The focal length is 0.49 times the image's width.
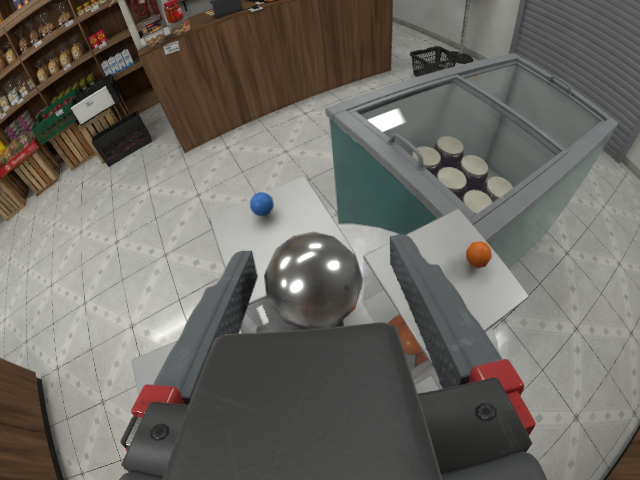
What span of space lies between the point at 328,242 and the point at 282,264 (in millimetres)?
21

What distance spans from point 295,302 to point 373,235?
0.979 ft

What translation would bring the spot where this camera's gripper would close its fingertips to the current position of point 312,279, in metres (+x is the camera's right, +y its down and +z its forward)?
(-0.004, 0.006, -0.049)

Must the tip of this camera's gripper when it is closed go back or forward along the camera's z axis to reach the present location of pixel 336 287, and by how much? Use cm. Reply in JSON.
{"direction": "back", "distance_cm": 4.7}

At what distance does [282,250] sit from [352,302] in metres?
0.036

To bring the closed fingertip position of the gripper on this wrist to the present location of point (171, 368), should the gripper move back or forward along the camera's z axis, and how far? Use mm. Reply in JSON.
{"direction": "back", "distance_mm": 84}

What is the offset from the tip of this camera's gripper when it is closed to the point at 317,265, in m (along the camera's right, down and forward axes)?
(-0.002, 0.001, -0.048)

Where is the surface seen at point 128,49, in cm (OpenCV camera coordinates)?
(-205.8, -204.8, 249.6)

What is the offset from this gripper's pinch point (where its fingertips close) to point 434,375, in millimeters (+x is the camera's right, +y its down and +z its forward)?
(122, 137, 133)

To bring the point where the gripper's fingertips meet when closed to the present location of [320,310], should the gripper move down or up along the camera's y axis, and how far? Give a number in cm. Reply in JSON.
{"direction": "down", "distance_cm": 1.9}

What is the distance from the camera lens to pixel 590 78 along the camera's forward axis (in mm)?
1737

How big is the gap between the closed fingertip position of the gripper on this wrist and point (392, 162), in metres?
0.650

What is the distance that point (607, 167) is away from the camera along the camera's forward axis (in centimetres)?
183.7

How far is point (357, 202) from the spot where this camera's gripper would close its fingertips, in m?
0.926

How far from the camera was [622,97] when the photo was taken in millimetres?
1538

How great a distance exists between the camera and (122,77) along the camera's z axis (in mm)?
2683

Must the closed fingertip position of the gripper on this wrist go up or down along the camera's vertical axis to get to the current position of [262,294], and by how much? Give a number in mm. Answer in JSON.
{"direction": "down", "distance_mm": 37}

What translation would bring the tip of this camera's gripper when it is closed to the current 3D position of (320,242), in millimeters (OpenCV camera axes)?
(-1, -8, -40)

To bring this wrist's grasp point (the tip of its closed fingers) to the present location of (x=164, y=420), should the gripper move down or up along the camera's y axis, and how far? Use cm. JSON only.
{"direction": "down", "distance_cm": 3.1}

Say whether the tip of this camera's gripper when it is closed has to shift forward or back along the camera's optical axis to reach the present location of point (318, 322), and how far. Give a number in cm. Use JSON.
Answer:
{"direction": "back", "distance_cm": 4.3}
